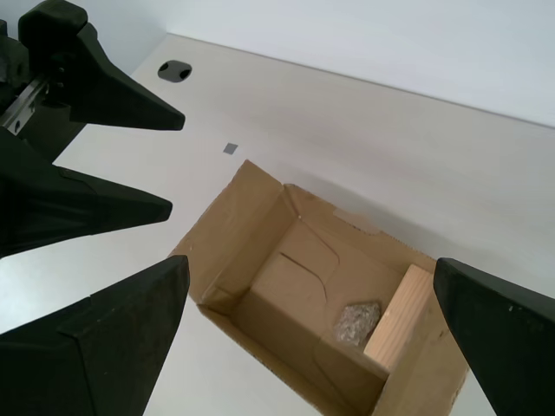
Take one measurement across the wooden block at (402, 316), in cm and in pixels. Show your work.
Actual size ≈ 12.5 cm
Opposite edges: (377, 362), (427, 271)
Apparent size = √((427 − 377)² + (362 − 271)²) = 104 px
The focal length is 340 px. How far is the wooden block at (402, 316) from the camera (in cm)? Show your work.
Depth = focal length × actual size ÷ apparent size = 340 × 12.5 ÷ 104 = 40.9 cm
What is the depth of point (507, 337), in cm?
7.7
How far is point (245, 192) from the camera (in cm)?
42.0
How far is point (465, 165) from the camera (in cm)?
53.1
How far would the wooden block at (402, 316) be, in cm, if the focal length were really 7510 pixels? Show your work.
Depth = focal length × actual size ÷ apparent size = 7510 × 12.5 ÷ 104 = 902.6 cm
